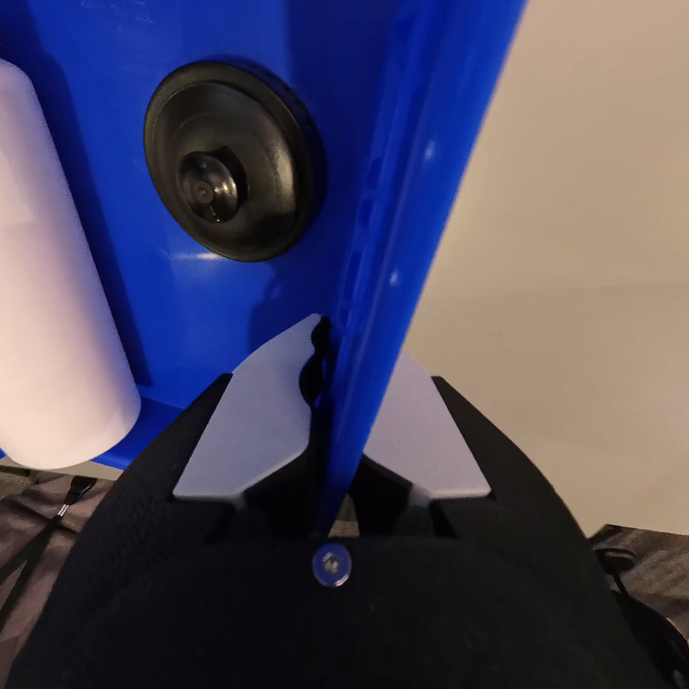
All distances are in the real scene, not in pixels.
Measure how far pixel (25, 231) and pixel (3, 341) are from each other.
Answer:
4.6 centimeters
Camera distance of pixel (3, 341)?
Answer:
12.5 centimeters
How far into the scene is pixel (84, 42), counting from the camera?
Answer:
10.8 centimeters
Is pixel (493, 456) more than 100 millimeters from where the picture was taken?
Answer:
No
